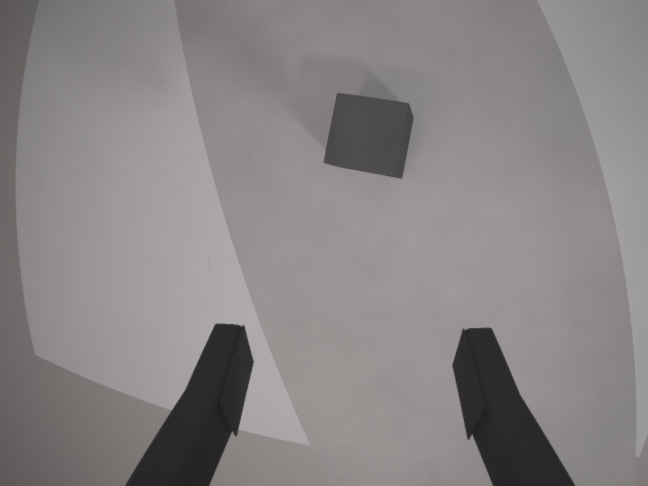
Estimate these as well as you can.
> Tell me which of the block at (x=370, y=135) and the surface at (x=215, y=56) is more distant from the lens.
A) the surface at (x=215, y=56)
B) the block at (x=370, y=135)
A)
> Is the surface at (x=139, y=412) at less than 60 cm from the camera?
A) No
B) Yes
A)
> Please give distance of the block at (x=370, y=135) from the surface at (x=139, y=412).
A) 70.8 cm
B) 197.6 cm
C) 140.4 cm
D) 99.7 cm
C)
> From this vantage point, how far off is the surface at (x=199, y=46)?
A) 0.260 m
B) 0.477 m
A)
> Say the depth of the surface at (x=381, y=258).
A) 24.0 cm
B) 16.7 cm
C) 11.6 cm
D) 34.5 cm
A)
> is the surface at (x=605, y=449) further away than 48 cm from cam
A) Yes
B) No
B)
